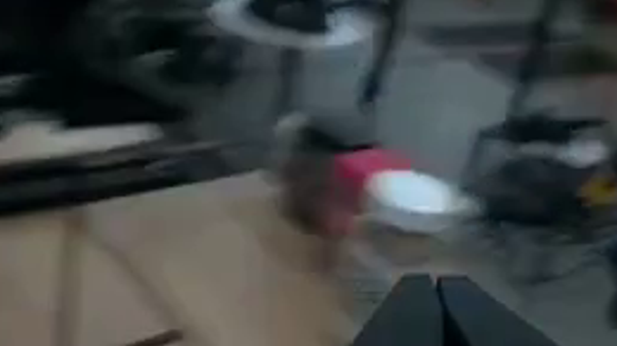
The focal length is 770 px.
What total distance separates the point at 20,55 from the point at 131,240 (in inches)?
5.26

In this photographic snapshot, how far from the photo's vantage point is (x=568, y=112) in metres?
3.16

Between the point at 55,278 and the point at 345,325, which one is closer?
the point at 345,325

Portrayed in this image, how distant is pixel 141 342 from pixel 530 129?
2.62m

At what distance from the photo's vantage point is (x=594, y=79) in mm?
3660

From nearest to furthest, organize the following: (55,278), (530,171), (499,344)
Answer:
(499,344) → (55,278) → (530,171)

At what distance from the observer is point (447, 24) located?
4.82 meters

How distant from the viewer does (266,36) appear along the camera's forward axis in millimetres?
1942

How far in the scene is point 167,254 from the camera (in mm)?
499

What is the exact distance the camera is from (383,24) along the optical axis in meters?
3.48

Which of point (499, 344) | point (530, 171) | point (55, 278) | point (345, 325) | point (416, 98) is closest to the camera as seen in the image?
point (499, 344)

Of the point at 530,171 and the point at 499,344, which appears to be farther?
the point at 530,171

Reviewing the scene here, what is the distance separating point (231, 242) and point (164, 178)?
1.134 feet

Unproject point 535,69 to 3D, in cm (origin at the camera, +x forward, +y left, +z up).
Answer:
(323.7, -96.8, 43.9)

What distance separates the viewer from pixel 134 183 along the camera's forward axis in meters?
0.84

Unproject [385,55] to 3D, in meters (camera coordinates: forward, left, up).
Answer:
(3.524, -0.359, 0.536)

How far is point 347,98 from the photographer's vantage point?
3429 mm

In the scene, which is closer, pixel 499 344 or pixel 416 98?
pixel 499 344

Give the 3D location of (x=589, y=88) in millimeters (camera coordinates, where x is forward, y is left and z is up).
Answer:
(3567, -1330, 397)

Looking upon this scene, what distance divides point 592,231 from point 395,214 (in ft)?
8.01

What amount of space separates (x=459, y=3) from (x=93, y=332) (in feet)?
16.53

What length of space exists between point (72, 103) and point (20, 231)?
32.3cm

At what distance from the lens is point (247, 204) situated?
57.8 centimetres
